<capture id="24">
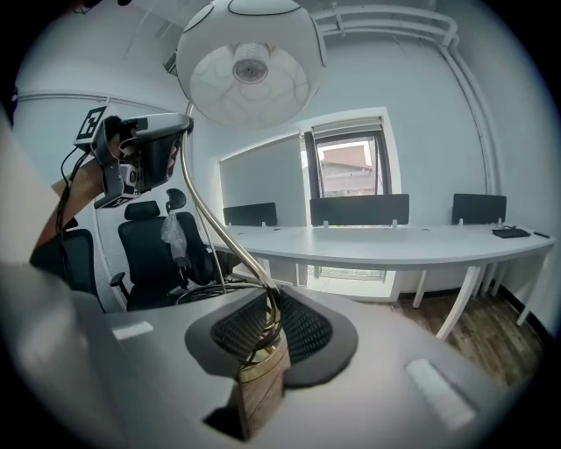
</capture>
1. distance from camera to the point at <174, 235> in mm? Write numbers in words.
One thousand thirty-two millimetres
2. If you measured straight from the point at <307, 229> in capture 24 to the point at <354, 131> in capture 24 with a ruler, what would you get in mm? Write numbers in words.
One thousand one hundred fifty-eight millimetres
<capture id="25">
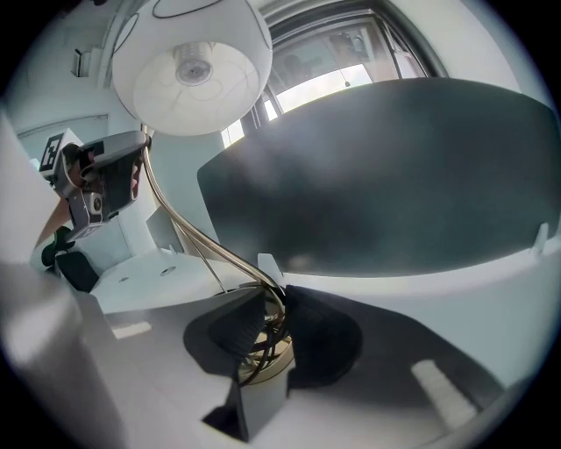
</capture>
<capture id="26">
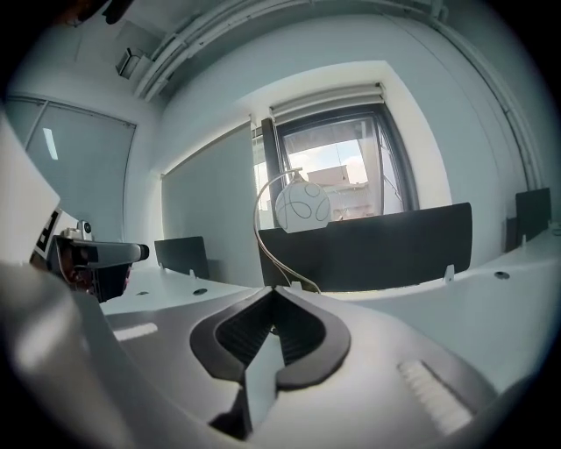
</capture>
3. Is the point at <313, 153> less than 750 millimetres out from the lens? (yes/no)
No
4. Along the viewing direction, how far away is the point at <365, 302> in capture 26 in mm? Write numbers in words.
Three hundred ninety-three millimetres
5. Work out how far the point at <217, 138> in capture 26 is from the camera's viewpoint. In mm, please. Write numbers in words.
Eight hundred sixty millimetres
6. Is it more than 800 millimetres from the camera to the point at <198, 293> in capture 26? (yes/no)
No
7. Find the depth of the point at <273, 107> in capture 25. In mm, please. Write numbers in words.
Six hundred twenty-seven millimetres
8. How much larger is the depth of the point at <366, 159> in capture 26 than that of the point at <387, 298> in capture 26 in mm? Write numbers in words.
Four hundred fifty-eight millimetres
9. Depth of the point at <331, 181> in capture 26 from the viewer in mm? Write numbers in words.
Nine hundred thirty-nine millimetres
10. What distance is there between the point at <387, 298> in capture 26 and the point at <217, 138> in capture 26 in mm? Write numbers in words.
One thousand three hundred sixty-one millimetres
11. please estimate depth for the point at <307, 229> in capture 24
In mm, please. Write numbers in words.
One thousand one hundred sixty-seven millimetres
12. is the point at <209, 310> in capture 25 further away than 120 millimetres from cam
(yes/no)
No
